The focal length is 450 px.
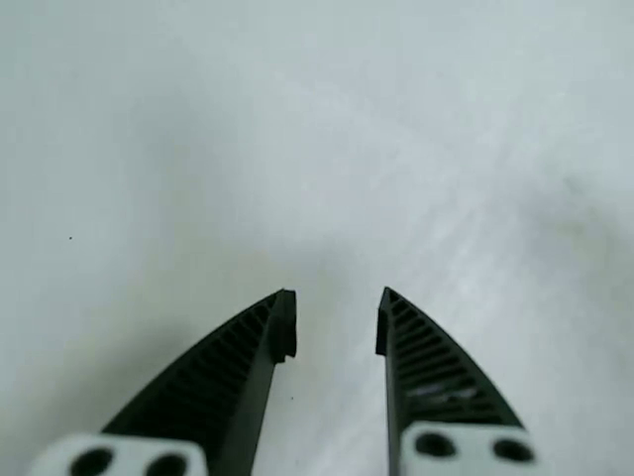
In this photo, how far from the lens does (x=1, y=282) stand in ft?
0.581

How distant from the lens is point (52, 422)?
0.155 metres

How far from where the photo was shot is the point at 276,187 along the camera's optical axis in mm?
189

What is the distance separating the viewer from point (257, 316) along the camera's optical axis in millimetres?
116

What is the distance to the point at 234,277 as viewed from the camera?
6.83 inches

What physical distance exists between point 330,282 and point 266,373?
0.065 metres

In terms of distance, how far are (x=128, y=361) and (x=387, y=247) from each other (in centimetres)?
10.5

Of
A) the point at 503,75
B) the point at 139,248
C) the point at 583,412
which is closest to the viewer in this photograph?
the point at 583,412

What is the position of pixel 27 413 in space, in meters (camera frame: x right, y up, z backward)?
(-0.101, -0.061, -0.156)

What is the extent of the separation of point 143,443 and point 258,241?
0.361ft

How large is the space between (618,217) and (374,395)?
0.119m

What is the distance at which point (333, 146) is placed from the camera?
0.196 metres

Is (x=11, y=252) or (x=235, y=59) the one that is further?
(x=235, y=59)

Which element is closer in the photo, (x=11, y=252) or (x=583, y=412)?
(x=583, y=412)

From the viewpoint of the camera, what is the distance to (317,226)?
0.181 metres

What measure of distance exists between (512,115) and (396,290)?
0.319 ft

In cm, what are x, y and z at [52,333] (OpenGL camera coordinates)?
(-9.9, -3.6, -16.8)

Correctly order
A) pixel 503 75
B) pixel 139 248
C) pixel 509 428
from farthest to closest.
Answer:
pixel 503 75
pixel 139 248
pixel 509 428

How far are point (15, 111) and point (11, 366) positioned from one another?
0.122 metres

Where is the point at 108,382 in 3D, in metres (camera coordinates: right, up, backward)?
(-0.074, -0.051, -0.160)

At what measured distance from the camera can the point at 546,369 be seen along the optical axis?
155 millimetres

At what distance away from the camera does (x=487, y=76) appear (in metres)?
0.207

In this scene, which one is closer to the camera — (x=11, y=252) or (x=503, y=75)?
(x=11, y=252)
